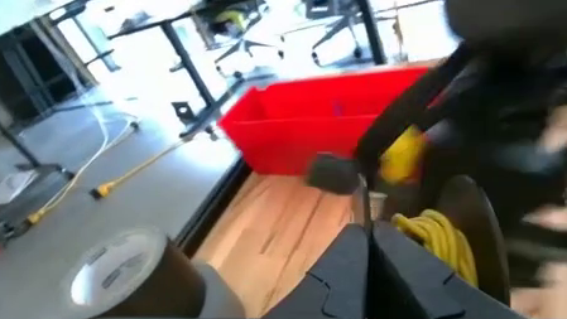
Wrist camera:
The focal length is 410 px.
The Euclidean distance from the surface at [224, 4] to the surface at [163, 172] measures 112.4 centimetres.
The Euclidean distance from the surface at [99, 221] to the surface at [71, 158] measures 131.3 centimetres.
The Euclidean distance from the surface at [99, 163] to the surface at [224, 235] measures 301.9 centimetres.
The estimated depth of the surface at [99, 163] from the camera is 327.0 centimetres.
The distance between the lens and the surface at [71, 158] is 356.0 centimetres.
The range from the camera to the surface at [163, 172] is 272.0 centimetres.
